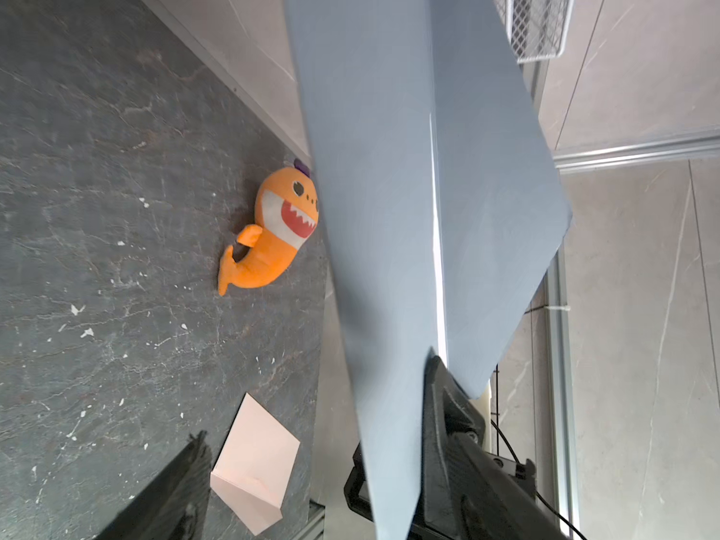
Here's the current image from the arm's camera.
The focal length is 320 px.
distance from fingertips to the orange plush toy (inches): 17.3
